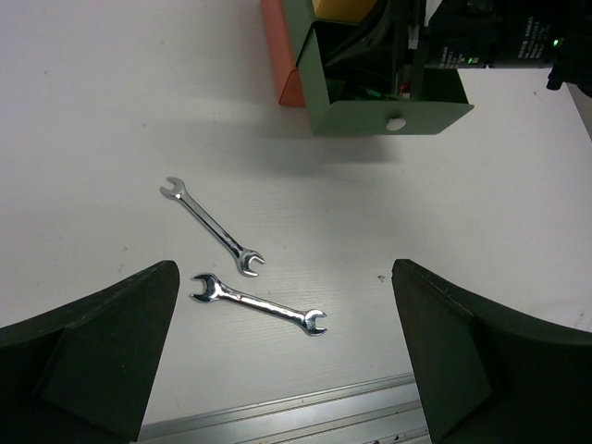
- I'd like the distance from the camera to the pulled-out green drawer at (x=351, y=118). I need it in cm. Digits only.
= 38.7
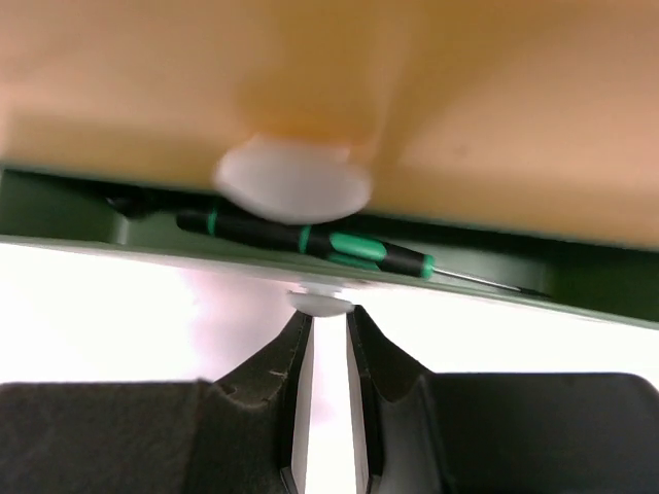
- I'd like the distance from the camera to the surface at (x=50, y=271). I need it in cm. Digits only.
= 25.0
